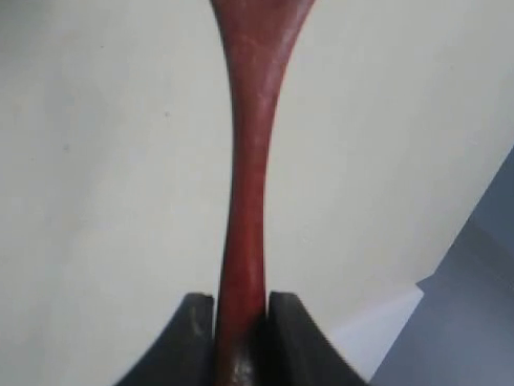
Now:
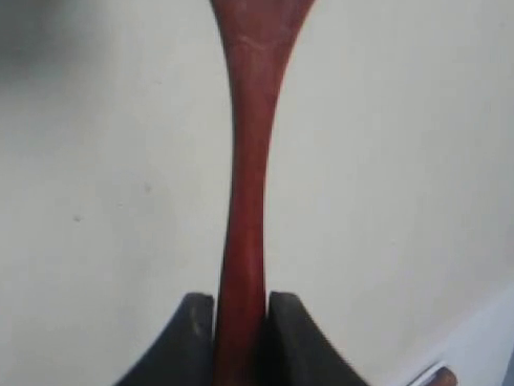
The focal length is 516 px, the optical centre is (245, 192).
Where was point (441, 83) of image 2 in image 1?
[382, 106]
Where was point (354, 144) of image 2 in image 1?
[286, 146]
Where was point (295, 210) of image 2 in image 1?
[214, 196]
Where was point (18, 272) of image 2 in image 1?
out of view
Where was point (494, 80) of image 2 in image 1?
[432, 114]
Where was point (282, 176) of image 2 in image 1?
[208, 163]
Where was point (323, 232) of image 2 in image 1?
hidden
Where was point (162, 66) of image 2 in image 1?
[105, 29]
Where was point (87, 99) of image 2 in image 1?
[15, 45]
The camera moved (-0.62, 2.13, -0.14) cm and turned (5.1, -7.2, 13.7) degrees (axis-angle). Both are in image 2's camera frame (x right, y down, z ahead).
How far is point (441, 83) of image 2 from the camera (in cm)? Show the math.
Same point in image 1: (382, 106)
Lens distortion: small
With the camera's turn undone = (382, 106) rotated by (-5.1, 7.2, -13.7) degrees = (431, 111)
Parallax in y = 111 - 83 = 28 px
Pixels from centre = 111 - 192 = -81 px
Depth = (focal length × move down - pixels from centre × move ahead) / parallax = (516 × 2.13 - (-81) × (-0.14)) / 28 = (1099.08 - 11.34) / 28 = 1087.74 / 28 = 38.8 cm
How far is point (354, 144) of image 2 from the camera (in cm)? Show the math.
Same point in image 1: (286, 146)
Lens distortion: small
With the camera's turn undone = (286, 146) rotated by (-5.1, 7.2, -13.7) degrees = (345, 175)
Parallax in y = 175 - 144 = 31 px
Pixels from centre = 175 - 192 = -17 px
Depth = (focal length × move down - pixels from centre × move ahead) / parallax = (516 × 2.13 - (-17) × (-0.14)) / 31 = (1099.08 - 2.38) / 31 = 1096.7 / 31 = 35.4 cm
